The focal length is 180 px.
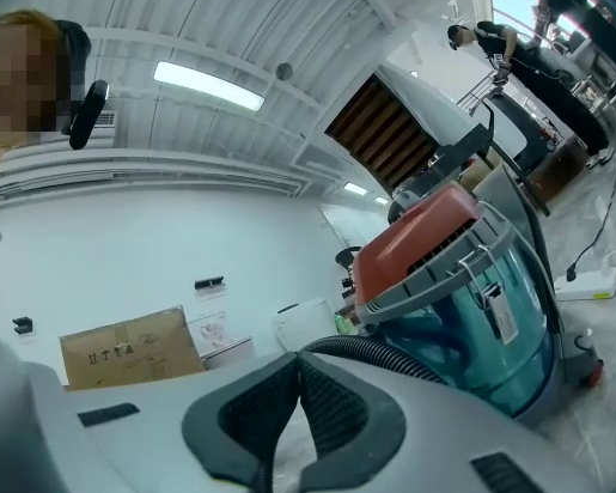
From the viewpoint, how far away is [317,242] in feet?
10.543

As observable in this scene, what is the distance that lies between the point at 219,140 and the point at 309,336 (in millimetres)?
2686

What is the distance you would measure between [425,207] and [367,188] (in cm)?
536.4

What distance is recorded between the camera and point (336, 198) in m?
4.876

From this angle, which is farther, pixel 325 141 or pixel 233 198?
pixel 325 141

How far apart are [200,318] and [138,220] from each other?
1344mm

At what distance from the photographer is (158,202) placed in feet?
5.796

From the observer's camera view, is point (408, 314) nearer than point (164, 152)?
Yes

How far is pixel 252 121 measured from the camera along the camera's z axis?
222.3 centimetres

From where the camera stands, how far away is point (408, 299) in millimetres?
203

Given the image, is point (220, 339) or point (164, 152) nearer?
point (220, 339)

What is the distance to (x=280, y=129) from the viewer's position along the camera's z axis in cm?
236.8

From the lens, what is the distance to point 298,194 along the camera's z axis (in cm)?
367.0

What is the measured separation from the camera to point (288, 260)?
251.5 cm

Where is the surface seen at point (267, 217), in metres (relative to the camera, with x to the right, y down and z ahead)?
(-0.634, -0.465, 2.790)

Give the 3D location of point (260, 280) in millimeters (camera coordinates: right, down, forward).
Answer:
(-556, 394, 2028)

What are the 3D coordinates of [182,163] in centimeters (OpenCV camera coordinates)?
(-154.4, -107.1, 189.0)

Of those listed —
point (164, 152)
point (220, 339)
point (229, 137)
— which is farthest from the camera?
point (229, 137)

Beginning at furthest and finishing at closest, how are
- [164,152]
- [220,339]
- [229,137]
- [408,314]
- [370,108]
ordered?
1. [370,108]
2. [229,137]
3. [164,152]
4. [220,339]
5. [408,314]

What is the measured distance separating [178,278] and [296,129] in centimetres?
273.1

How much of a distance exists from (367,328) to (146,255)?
78.73 inches

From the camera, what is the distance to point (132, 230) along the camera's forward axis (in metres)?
1.408

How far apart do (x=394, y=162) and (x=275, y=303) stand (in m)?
3.362
